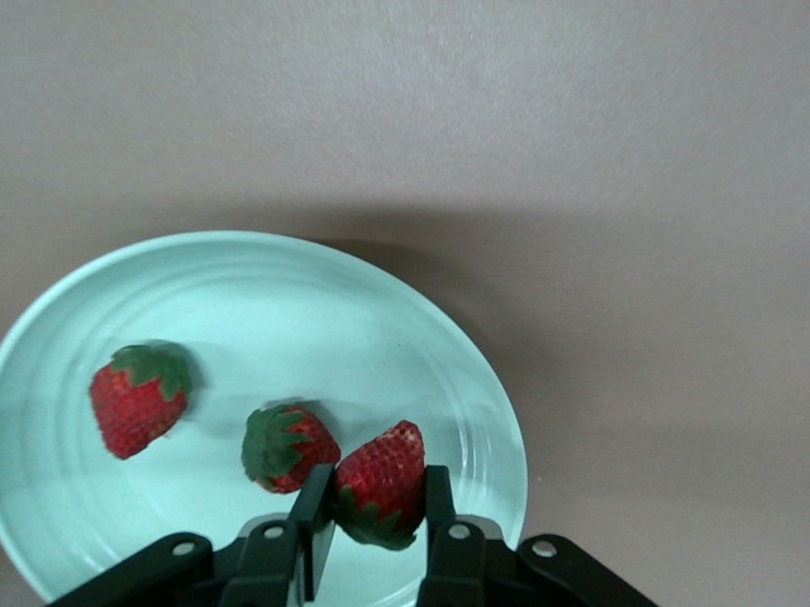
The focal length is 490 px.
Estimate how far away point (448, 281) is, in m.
0.182
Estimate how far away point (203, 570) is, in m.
0.107
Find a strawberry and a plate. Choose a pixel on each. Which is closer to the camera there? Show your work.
Strawberry: at (381, 477), depth ≈ 14.1 cm
Plate: at (282, 319), depth ≈ 18.2 cm
Depths: 14.1 < 18.2
Closer to the camera: strawberry
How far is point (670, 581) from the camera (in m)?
0.223
